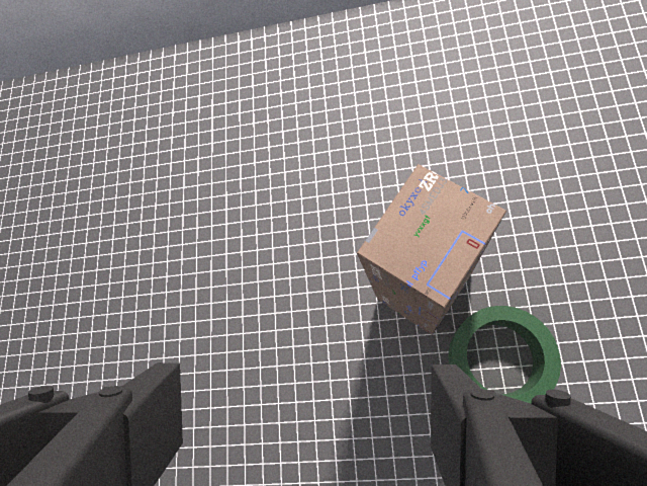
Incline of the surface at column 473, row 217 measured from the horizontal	0 degrees
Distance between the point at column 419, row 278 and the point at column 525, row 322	20.1 centimetres
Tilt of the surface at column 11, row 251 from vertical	90 degrees
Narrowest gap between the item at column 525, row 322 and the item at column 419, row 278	2.0 centimetres
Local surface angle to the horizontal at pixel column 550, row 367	1 degree
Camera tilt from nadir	20 degrees
